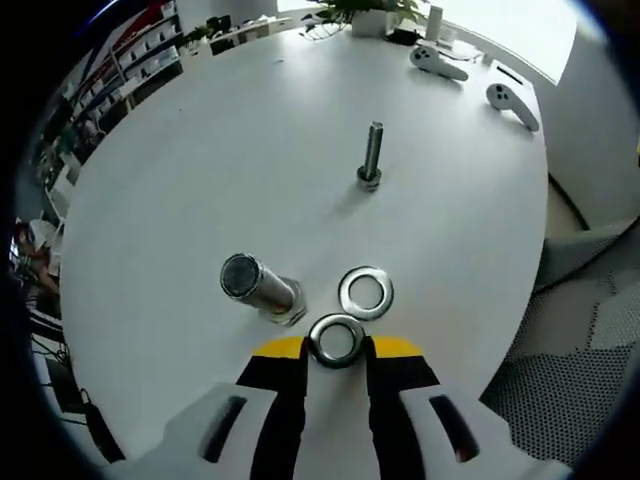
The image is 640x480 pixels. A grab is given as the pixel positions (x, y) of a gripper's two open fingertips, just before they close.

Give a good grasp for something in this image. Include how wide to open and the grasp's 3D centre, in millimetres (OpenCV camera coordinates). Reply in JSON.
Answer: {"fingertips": [[335, 154], [406, 165]], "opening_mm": 53, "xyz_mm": [27, -62, 144]}

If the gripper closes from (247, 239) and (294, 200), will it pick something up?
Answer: No

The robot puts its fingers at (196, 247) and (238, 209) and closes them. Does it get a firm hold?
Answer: No

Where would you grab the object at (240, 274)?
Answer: [[242, 316], [293, 270]]

